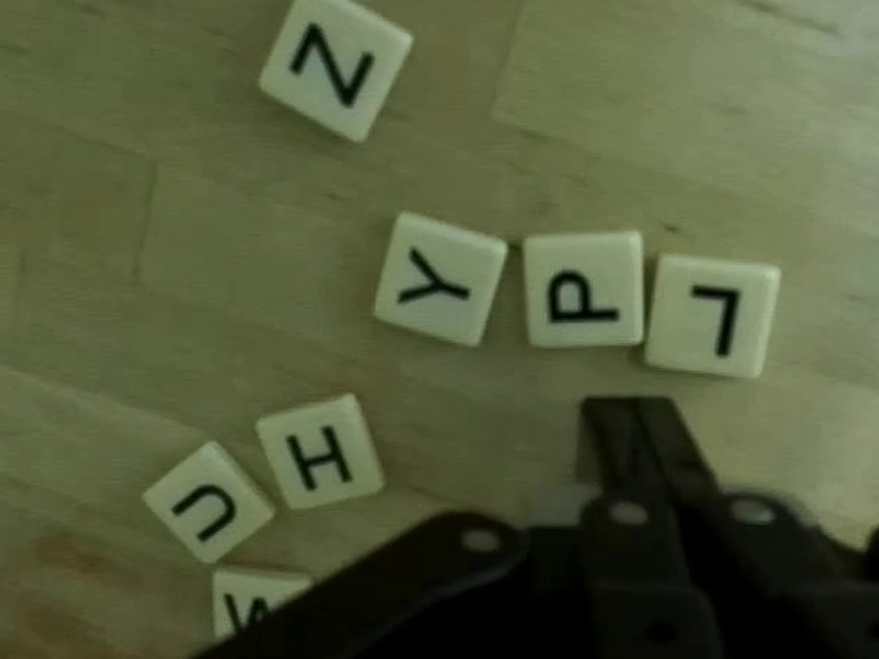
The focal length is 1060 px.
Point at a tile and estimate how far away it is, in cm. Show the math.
Position in the image: (342, 45)
Endpoints: (280, 34), (390, 88)
Size in pixels = sqrt((390 - 280)**2 + (88 - 34)**2) = 123 px
Physical size ~ 1.9 cm
Depth = focal length * physical size / size in pixels = 1060 * 1.9 / 123 = 16.4 cm
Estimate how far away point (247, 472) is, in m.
0.197
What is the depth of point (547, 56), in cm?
16.3
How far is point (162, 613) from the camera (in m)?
0.212
